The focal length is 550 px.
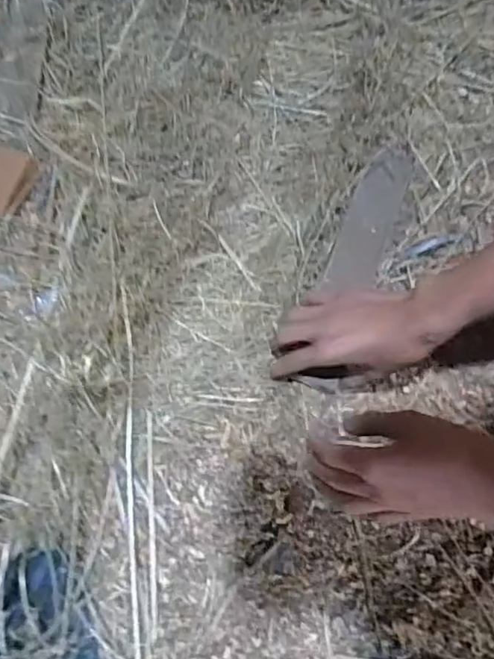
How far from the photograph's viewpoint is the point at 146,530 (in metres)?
0.527

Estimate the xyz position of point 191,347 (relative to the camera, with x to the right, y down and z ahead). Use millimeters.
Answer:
(-64, 17, 591)

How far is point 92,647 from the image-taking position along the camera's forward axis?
1.583 feet

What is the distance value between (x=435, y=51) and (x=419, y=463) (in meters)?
0.608

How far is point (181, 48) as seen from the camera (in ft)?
2.361

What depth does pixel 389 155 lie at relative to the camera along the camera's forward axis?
0.676 m

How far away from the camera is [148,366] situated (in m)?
0.572

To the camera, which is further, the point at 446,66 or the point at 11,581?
the point at 446,66

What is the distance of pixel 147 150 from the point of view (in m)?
0.676

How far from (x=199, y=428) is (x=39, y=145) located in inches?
16.00

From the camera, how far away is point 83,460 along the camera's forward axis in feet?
1.733

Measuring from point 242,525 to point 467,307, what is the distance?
0.280m

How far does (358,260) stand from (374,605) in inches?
13.56

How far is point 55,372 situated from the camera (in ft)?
1.713

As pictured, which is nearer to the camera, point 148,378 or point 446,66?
point 148,378

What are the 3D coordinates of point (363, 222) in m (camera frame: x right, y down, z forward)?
(0.130, -0.129, 0.656)

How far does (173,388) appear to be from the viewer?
0.569 metres

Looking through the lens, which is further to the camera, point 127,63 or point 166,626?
point 127,63

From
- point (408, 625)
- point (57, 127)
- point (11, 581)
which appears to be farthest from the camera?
point (57, 127)

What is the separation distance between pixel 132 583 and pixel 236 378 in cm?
21.7

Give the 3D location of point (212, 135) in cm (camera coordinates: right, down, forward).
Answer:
(-4.9, -25.6, 69.7)

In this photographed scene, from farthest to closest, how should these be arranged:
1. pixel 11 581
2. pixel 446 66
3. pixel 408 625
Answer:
1. pixel 446 66
2. pixel 408 625
3. pixel 11 581

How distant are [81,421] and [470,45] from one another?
707 millimetres
